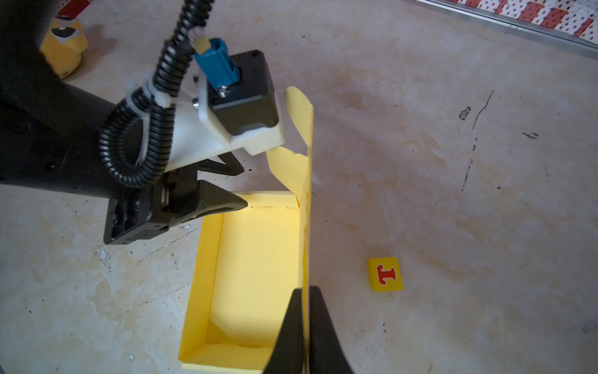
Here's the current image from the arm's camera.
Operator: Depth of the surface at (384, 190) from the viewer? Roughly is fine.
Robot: Approximately 26 centimeters.
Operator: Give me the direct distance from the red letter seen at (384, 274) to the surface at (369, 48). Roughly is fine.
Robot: Around 30 centimeters, point to point.
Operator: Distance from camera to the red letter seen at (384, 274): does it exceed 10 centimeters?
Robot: yes
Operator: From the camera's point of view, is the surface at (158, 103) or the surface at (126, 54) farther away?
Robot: The surface at (126, 54), by depth.
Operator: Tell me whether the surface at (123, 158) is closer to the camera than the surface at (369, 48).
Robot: yes
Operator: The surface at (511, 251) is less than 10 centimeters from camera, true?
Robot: no
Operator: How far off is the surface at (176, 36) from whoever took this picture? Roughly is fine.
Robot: 8 centimeters, roughly.
